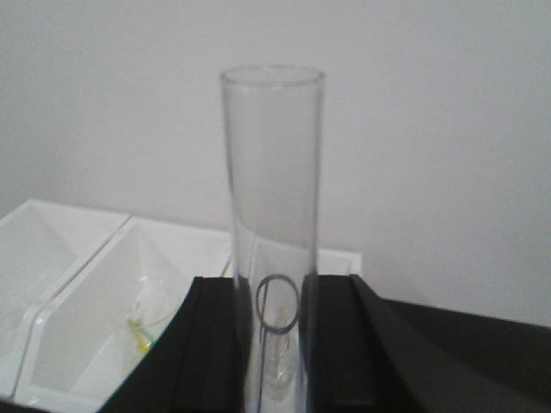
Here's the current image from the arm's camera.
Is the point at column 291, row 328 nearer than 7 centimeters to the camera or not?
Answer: nope
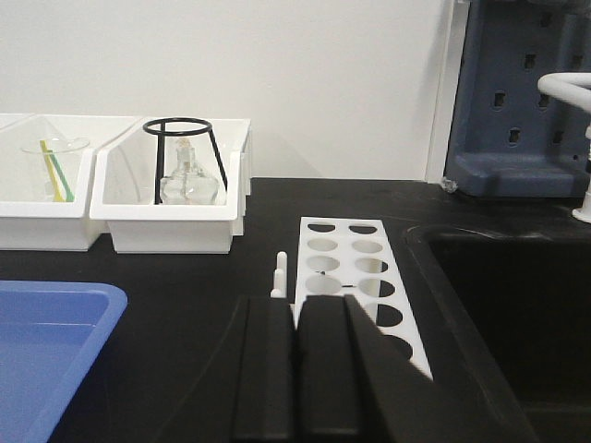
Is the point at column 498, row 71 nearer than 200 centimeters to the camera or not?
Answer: yep
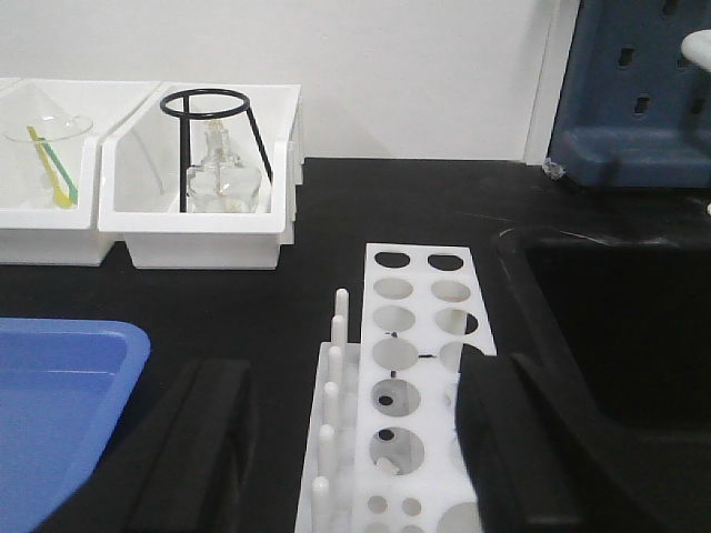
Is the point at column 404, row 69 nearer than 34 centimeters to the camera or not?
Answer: nope
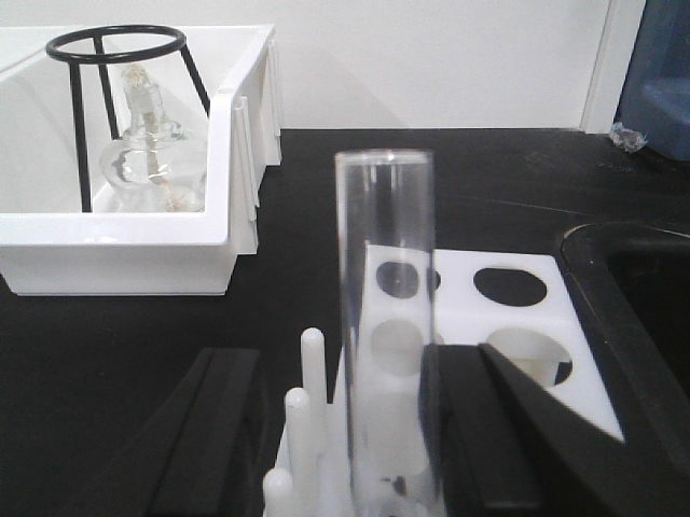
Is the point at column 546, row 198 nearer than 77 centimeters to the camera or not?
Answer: yep
